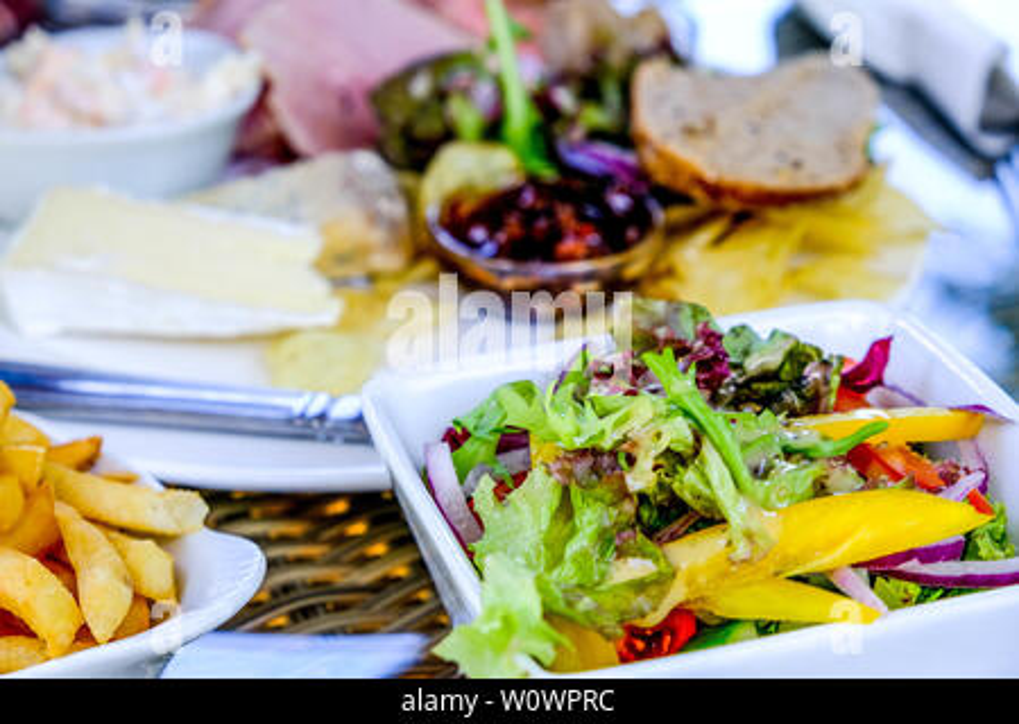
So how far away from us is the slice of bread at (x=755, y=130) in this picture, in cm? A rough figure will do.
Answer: It's roughly 88 centimeters from the lens.
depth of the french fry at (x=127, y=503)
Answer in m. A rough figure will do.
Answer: Close to 0.60 meters.
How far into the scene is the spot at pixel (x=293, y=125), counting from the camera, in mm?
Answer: 990 millimeters, roughly.
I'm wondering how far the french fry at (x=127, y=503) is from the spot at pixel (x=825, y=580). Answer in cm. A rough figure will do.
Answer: Approximately 24 centimeters.
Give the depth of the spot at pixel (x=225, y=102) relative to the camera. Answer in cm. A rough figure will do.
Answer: Maybe 96 centimeters.
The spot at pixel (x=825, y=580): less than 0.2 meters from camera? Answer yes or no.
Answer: No
